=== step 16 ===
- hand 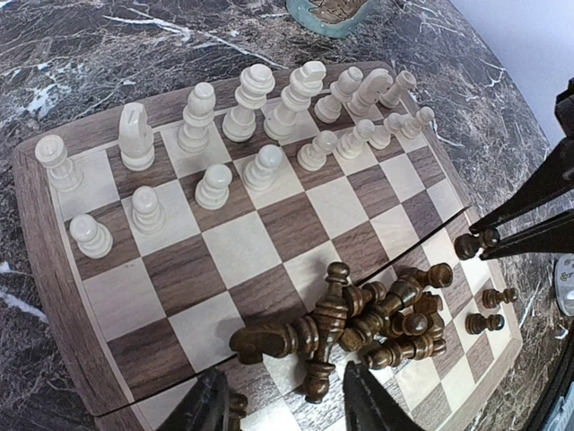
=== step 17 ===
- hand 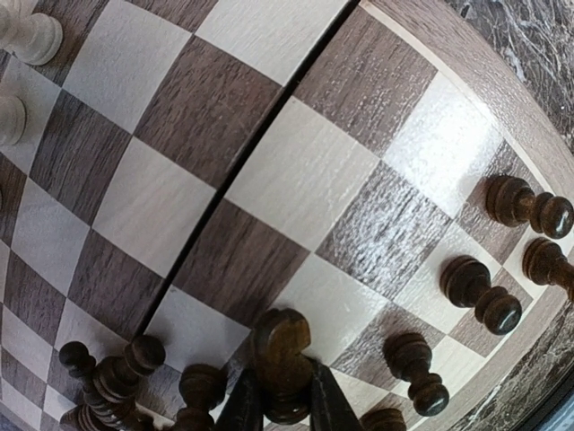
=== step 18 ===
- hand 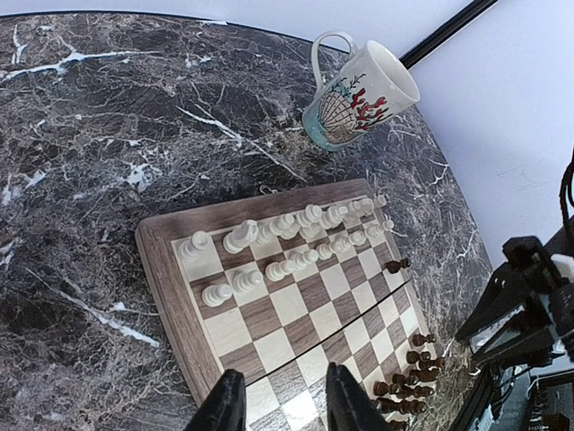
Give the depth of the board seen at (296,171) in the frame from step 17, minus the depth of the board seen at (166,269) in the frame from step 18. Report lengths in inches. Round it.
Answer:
-5 inches.
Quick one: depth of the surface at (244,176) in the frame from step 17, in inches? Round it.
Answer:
Approx. 3 inches.
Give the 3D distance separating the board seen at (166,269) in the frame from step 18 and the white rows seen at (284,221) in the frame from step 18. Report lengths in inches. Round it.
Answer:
Approx. 4 inches.
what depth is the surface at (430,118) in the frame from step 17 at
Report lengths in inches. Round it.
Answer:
Approx. 3 inches.
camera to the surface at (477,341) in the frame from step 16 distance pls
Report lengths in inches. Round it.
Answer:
Approx. 7 inches.
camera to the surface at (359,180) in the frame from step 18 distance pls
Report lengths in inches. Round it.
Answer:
Approx. 15 inches.
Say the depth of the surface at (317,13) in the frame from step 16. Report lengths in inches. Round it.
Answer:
Approx. 9 inches.
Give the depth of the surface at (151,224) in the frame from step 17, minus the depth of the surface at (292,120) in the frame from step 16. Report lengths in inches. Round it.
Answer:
-3 inches.
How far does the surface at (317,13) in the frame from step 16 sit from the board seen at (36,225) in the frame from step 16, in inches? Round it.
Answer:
Approx. 11 inches.
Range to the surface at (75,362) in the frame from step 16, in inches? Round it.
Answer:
Approx. 4 inches.
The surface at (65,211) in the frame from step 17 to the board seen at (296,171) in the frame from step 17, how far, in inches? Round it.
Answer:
Approx. 3 inches.
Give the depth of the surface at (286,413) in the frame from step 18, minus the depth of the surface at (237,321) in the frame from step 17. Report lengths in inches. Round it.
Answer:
5 inches.
